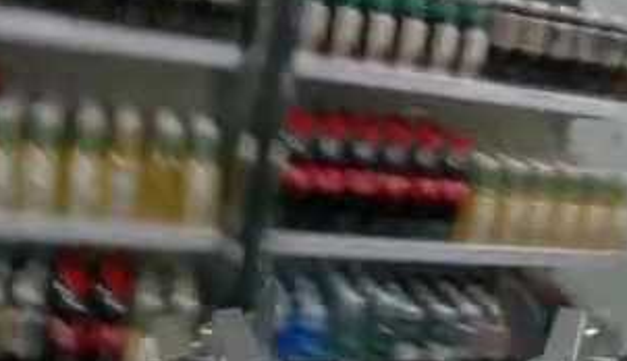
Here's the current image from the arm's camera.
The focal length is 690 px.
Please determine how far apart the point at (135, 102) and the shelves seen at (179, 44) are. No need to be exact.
1ft
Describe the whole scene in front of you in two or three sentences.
Light-coloured shelves hold rows of bottles, including dark ones with red caps and labels and others that are yellowish with pale labels. A dark vertical post separates the left and right shelving sections. The image is blurred, and grey parts that look like gripper fingers poke in along the bottom.
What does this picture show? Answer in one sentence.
It is a blurry view of store-style shelves lined with rows of bottles, with what look like gripper fingertips at the bottom edge.
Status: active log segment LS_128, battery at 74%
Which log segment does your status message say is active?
The active log segment is LS_128.
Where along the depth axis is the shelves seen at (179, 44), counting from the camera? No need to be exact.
4ft
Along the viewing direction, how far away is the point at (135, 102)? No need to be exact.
5ft
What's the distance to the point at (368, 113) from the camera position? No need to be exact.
6ft
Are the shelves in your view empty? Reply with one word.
No
